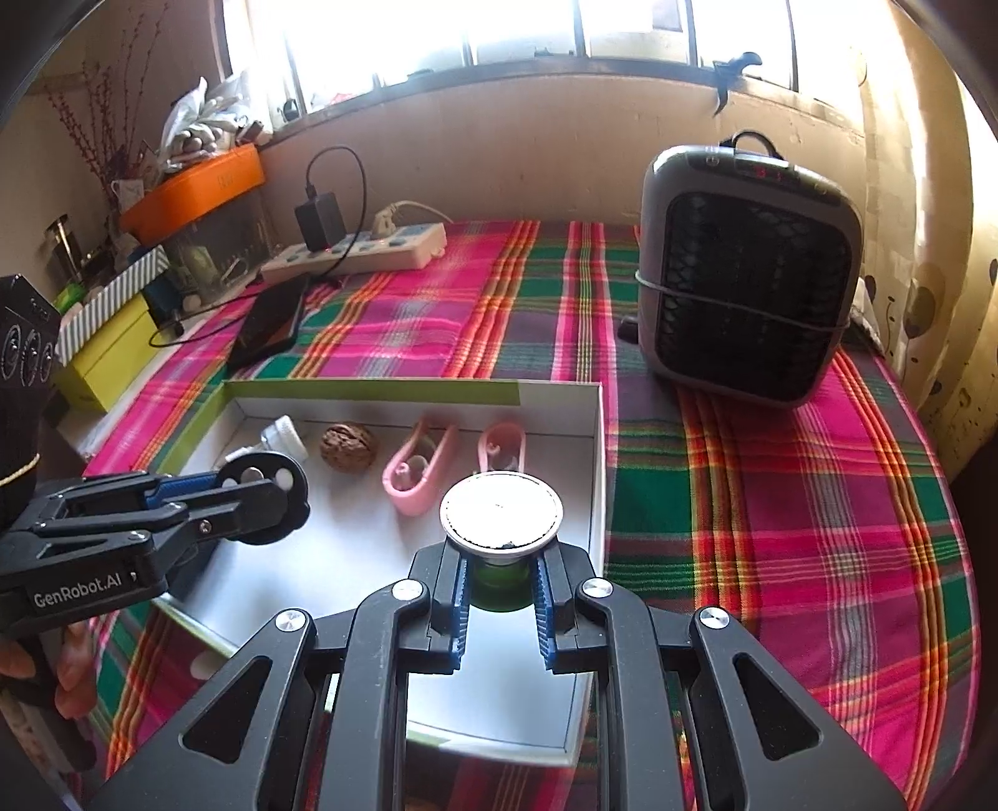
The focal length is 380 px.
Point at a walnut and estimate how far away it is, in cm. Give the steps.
Position in the image: (348, 448)
Endpoints: (342, 472), (355, 422)
Span in pixels = √((355 - 342)² + (472 - 422)²) = 52 px
Actual span ≈ 2.6 cm
Depth = focal length · actual span / span in pixels = 380 · 2.6 / 52 = 19.0 cm
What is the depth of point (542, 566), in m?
0.09
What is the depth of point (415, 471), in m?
0.17
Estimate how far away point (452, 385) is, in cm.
17.9
